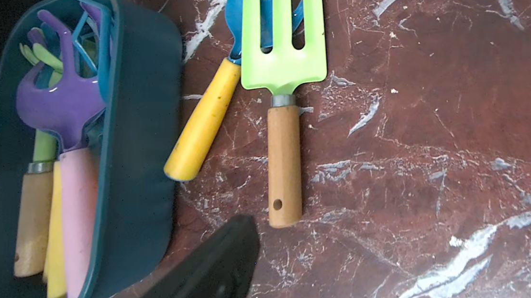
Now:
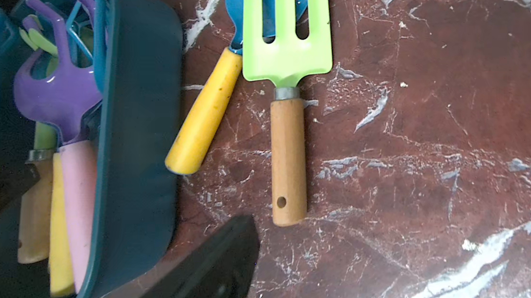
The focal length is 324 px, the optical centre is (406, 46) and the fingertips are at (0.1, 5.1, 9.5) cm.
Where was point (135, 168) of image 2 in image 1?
[134, 175]
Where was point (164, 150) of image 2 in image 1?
[163, 157]
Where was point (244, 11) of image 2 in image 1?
[243, 23]
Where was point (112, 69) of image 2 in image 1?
[116, 78]
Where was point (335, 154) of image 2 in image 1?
[329, 158]
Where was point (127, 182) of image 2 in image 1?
[126, 189]
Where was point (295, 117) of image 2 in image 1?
[291, 123]
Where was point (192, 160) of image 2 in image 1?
[191, 166]
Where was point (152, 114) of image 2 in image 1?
[152, 123]
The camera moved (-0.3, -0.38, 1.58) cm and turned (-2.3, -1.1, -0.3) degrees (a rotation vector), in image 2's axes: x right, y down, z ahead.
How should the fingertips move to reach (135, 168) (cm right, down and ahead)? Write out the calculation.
In image 1: (134, 175)
Lens distortion: small
Corrected for the turn = (134, 175) rotated by (2.3, 1.1, 0.3) degrees = (148, 157)
Shift in x = 148 − 135 = 13 px
Pixels from centre = 148 − 406 = -258 px
Depth = (focal length × move right − pixels from centre × move ahead) ÷ shift = (324 × (-0.3) − (-258) × 1.58) ÷ 13 = (-97.2 − (-407.64)) ÷ 13 = 310.44 ÷ 13 = 23.9 cm
Right of the camera ≈ -20.1 cm
Down from the camera ≈ 8.4 cm
From the fingertips = (right, down, depth) − fingertips = (-20.1, 8.4, 23.9) − (0.1, 5.1, 9.5) = (-20.2, 3.3, 14.4) cm
Between the fingers? no
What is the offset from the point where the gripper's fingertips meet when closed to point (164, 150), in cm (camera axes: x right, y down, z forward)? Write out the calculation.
In image 1: (163, 157)
Lens distortion: small, but non-square pixels can throw off triangulation
Depth by eye ≈ 26.8 cm
Right of the camera ≈ -20.1 cm
Down from the camera ≈ 8.0 cm
From the fingertips = (right, down, depth) − fingertips = (-20.1, 8.0, 26.8) − (0.1, 5.1, 9.5) = (-20.2, 2.9, 17.3) cm
Between the fingers? no
